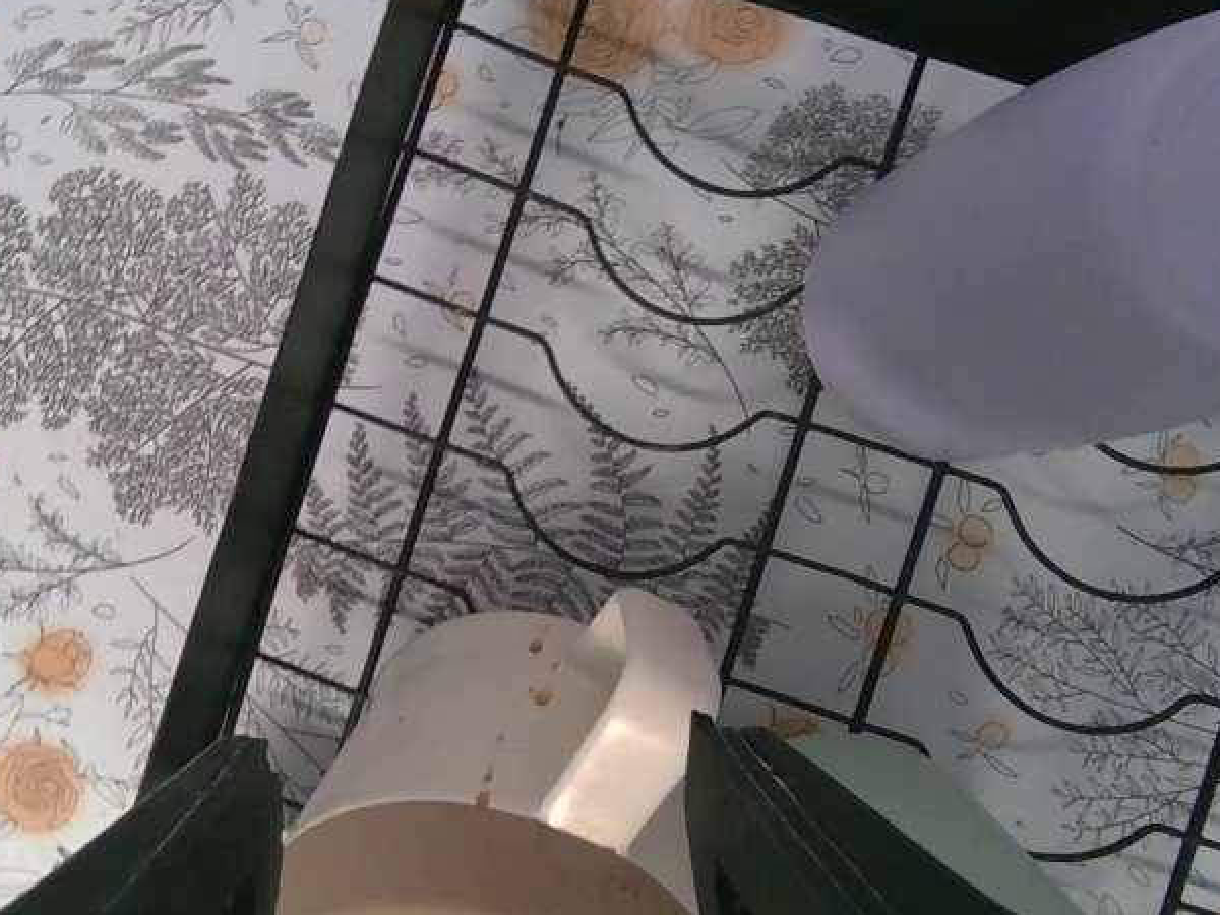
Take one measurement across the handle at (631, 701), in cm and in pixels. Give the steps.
Physical span ≈ 4.5 cm
Endpoints: (563, 830), (680, 611)
Span in the image = sqrt((680 - 563)^2 + (830 - 611)^2) = 248 px
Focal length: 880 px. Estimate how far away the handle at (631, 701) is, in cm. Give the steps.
Depth = focal length * physical span / span in the image = 880 * 4.5 / 248 = 16.0 cm
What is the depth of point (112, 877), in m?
0.063
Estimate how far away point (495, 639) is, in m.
0.202
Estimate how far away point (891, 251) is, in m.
0.184
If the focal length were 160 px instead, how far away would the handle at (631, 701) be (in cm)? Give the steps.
Depth = focal length * physical span / span in the image = 160 * 4.5 / 248 = 2.9 cm
